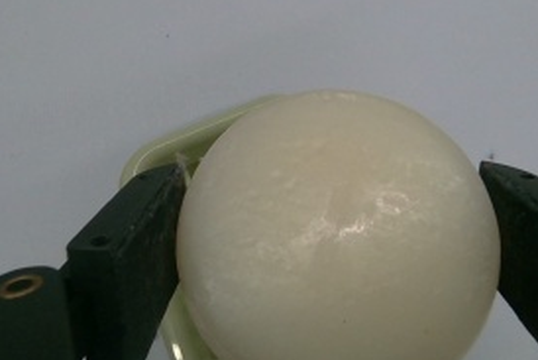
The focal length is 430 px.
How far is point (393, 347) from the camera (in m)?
0.071
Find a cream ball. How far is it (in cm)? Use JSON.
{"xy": [340, 246], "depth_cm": 7.2}
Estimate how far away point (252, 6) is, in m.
0.243
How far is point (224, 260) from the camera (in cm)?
7.5
